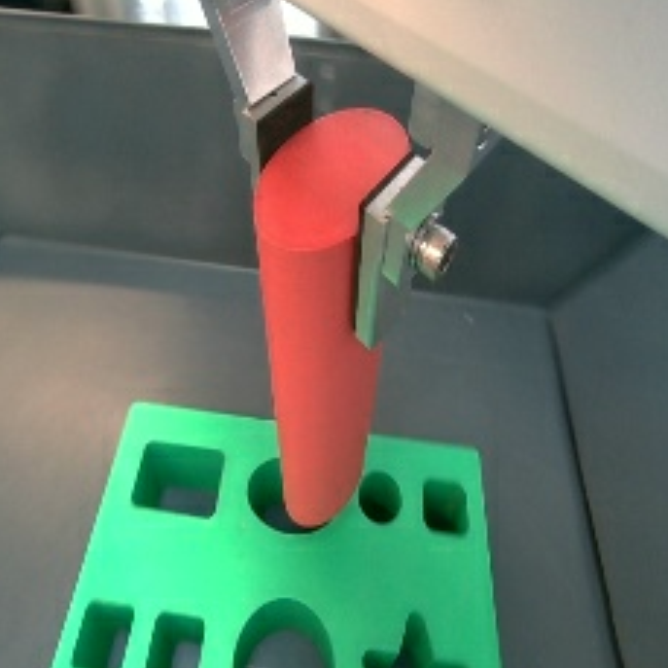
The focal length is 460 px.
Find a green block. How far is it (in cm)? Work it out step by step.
Position in the image: (406, 564)
Opposite edges: (83, 571), (488, 571)
Apparent size = 488 − 83 = 405 px
Physical size ≈ 23.1 cm
Depth = focal length × physical size / apparent size = 460 × 23.1 / 405 = 26.2 cm
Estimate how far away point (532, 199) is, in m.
0.37
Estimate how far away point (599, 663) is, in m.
0.28
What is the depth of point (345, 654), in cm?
23.9
